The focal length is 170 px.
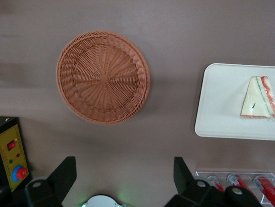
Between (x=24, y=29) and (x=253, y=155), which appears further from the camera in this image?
(x=253, y=155)

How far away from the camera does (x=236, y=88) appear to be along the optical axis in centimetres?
56.3

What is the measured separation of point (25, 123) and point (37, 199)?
66.9 cm

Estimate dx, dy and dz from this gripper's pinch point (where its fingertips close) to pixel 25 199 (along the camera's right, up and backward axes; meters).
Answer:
(-0.052, -0.001, 0.069)

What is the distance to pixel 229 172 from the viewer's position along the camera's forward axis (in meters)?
0.673

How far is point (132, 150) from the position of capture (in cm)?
65.8

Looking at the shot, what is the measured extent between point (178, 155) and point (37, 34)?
0.657 metres

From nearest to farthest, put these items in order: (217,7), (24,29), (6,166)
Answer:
(217,7) < (24,29) < (6,166)

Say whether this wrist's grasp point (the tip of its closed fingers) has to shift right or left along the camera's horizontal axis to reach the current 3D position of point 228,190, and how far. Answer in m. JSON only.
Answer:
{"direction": "right", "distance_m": 0.065}

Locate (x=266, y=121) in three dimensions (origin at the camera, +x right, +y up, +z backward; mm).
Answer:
(460, -56, -597)

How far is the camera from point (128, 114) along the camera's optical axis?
55.7 cm

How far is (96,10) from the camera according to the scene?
50.4 cm

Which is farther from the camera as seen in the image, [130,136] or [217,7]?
[130,136]

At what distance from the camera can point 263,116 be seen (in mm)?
591

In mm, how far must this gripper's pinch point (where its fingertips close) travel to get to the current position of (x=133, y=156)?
525

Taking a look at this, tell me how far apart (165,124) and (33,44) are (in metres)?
0.526

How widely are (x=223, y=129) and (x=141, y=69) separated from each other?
37.8 centimetres

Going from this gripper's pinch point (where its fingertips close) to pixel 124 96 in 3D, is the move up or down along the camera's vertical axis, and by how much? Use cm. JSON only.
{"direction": "up", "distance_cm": 8.5}

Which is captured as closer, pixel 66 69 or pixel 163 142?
pixel 66 69

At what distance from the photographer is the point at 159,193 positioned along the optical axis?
2.368 feet

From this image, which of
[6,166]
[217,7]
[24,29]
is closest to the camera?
[217,7]

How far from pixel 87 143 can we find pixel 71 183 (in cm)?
54.1

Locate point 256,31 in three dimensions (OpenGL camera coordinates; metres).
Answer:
(0.360, 0.227, -0.506)

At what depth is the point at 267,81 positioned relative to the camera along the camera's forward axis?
552 millimetres

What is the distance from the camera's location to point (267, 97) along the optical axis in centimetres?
56.9

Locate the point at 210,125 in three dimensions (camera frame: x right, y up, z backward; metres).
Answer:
(0.263, -0.073, -0.610)

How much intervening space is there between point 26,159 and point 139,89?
563 mm
